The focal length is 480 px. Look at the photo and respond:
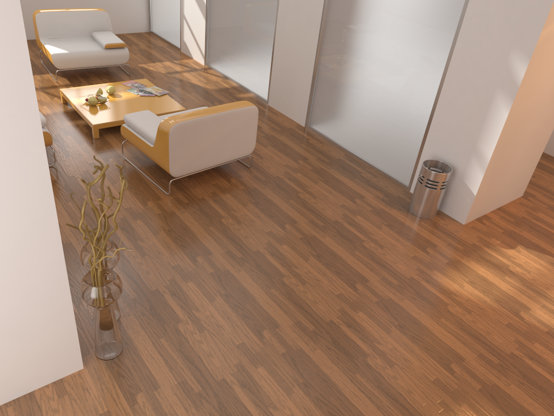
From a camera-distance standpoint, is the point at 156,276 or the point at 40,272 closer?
the point at 40,272

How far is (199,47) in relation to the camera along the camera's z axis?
685 centimetres

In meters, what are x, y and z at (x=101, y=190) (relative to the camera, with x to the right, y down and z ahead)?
(-0.85, -0.08, 2.34)

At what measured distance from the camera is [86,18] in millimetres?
6132

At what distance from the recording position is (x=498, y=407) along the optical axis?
2.63 metres

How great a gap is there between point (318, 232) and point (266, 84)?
2.71m

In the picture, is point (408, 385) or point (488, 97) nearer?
point (408, 385)

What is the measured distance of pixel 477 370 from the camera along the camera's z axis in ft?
9.30

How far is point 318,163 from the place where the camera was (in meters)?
4.78

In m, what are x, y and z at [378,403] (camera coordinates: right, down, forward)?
(0.55, 1.05, 2.57)

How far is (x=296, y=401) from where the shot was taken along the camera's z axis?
2.53 m

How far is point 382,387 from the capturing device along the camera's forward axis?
2661 millimetres

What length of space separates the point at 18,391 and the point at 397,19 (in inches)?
152

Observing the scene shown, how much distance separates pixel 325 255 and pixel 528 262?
1.64m

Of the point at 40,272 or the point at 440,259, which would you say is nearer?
the point at 40,272

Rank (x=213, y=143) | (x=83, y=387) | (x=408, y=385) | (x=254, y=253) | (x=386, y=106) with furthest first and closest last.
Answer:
(x=386, y=106) > (x=213, y=143) > (x=254, y=253) > (x=408, y=385) > (x=83, y=387)

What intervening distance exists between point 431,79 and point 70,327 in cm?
331

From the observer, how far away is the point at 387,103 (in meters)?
4.47

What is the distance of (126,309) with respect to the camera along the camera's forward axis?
9.60 ft

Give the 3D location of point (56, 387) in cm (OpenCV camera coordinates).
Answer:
(-112, 91, 244)

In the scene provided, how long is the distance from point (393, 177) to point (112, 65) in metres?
4.15

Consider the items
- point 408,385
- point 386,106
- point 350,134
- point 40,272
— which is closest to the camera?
point 40,272

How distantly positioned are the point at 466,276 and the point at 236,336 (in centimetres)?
181
